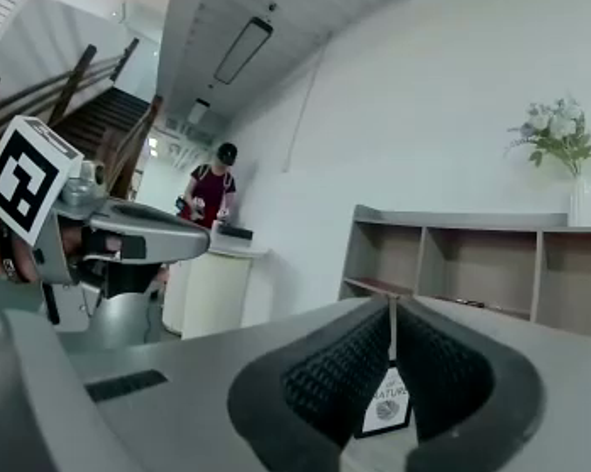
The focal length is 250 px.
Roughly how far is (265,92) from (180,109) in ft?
7.93

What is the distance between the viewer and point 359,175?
112.1cm

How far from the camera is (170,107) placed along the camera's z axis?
15.089ft

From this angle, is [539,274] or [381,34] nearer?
[539,274]

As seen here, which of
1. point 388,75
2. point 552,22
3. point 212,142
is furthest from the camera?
point 212,142

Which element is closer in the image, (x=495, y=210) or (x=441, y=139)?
(x=495, y=210)

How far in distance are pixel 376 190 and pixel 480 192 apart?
1.483 ft

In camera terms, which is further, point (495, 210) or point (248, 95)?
point (248, 95)

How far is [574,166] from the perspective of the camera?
1.045 feet

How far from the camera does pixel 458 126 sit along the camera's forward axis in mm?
697

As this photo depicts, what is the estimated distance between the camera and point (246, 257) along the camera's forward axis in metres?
1.47

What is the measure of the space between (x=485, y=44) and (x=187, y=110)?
503.8 centimetres

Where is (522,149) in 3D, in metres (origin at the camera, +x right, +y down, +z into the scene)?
(0.632, -0.220, 0.498)

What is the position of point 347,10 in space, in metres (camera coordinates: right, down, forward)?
(0.278, -1.758, 1.507)

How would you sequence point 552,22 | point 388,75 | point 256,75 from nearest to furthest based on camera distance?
1. point 552,22
2. point 388,75
3. point 256,75

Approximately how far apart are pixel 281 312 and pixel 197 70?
327.5cm

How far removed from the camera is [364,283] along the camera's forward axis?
0.83m

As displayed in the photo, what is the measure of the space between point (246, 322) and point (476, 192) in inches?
66.89

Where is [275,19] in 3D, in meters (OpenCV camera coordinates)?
(-0.338, -1.882, 1.855)

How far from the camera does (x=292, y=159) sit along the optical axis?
5.838ft

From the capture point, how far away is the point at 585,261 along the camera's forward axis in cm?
35.1

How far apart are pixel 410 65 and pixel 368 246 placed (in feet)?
2.92

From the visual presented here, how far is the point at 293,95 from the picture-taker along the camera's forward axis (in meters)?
2.12
